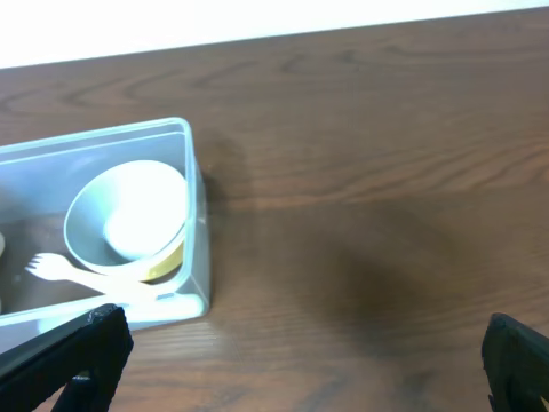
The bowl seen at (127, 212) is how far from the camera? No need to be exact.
Roughly 393 millimetres.

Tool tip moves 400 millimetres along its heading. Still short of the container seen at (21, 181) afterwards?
No.

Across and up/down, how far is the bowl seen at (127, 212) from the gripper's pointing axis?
Left: 186 millimetres / down: 99 millimetres.

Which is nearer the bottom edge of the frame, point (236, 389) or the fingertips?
Point (236, 389).

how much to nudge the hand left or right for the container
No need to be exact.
Left: 299 millimetres.

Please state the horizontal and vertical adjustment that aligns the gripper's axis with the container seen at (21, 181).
Left: 299 millimetres / down: 68 millimetres.

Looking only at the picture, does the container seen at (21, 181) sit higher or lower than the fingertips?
Higher.

